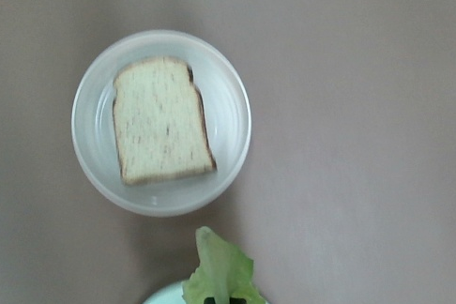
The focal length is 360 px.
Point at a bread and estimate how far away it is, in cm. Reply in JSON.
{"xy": [161, 141], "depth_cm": 40.6}
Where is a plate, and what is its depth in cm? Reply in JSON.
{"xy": [176, 197], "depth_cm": 41.1}
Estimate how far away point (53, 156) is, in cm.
42.6
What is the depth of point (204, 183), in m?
0.413
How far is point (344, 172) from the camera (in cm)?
42.2
